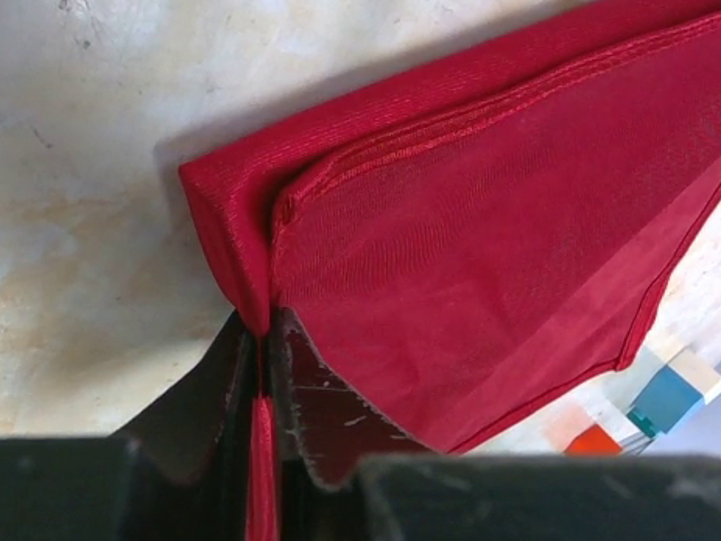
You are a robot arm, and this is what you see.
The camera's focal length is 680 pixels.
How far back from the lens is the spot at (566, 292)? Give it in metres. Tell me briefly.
Looks like 0.268 meters.
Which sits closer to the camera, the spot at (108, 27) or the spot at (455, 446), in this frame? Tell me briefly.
It looks like the spot at (108, 27) is nearer.
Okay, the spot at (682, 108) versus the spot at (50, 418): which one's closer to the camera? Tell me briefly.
The spot at (50, 418), I think.
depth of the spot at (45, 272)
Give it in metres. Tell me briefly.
It's about 0.104 meters away.
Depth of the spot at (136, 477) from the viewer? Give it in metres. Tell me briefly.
Around 0.032 meters.
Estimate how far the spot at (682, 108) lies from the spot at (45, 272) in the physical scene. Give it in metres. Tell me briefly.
It comes to 0.183 meters.
